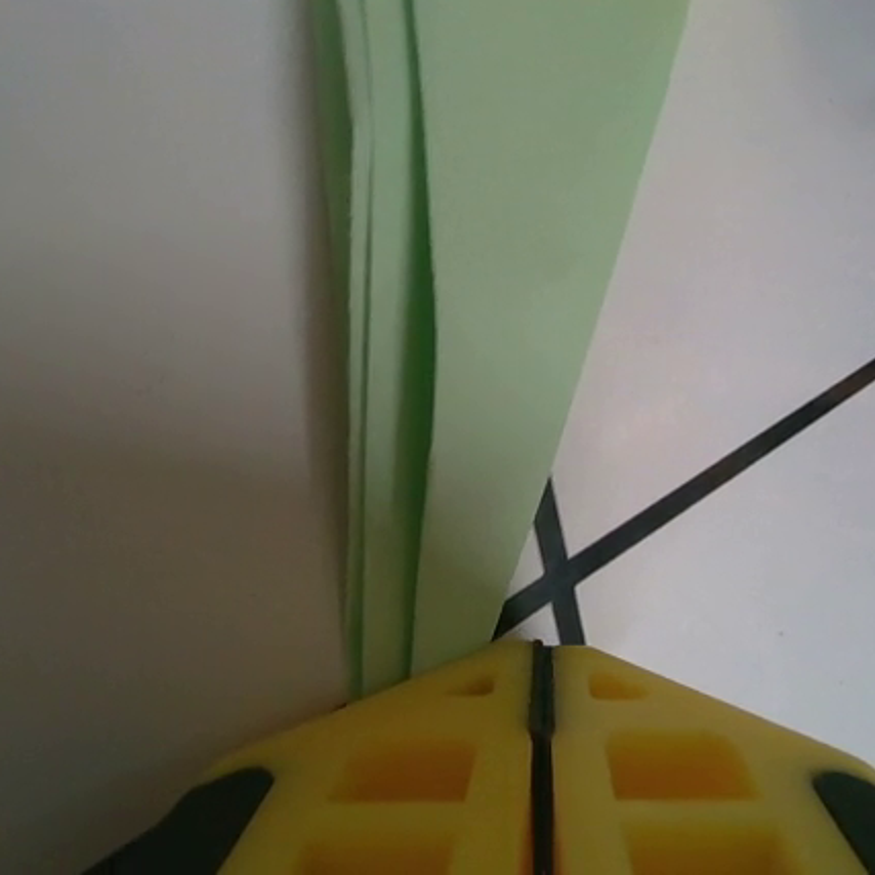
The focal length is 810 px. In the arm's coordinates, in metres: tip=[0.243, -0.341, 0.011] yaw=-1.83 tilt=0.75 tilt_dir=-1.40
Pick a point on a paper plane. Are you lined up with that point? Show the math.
Paper plane: at (515, 199)
Going straight down, the gripper lands at: (524, 671)
Error right in the image ≈ -0.004 m
Error up in the image ≈ 0.055 m
Image right, in the arm's axes = (cos(yaw), sin(yaw)) = (cos(-1.83), sin(-1.83)) = (-0.256, -0.967)
Image up, in the arm's axes = (-sin(yaw), cos(yaw)) = (0.967, -0.256)
Move = error right * image right + error up * image up = -0.004 * (-0.256, -0.967) + 0.055 * (0.967, -0.256) = (0.054, -0.010) m
Target = tip + move = (0.243, -0.341) + (0.054, -0.010) = (0.297, -0.351) m
Length of the move = sqrt(0.054^2 + (-0.010)^2) = 0.055 m
Lined up (within 0.02 m)? 0.055 >= 0.02, so no
